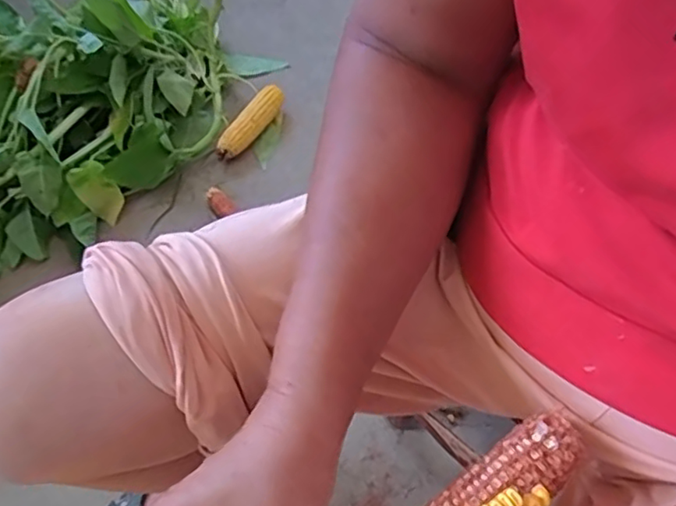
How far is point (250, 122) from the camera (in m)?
1.049
